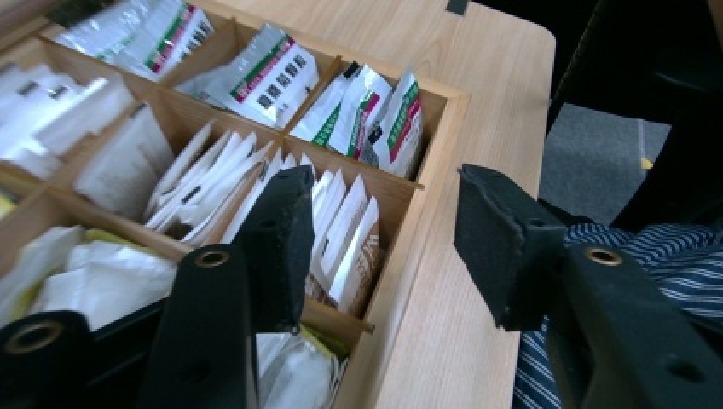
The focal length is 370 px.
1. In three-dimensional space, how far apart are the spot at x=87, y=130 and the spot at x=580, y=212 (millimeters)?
1268 millimeters
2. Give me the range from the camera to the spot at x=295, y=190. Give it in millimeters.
95 millimeters
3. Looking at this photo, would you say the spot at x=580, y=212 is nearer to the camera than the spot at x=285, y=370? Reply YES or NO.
NO
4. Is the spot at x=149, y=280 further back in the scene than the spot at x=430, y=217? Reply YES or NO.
NO
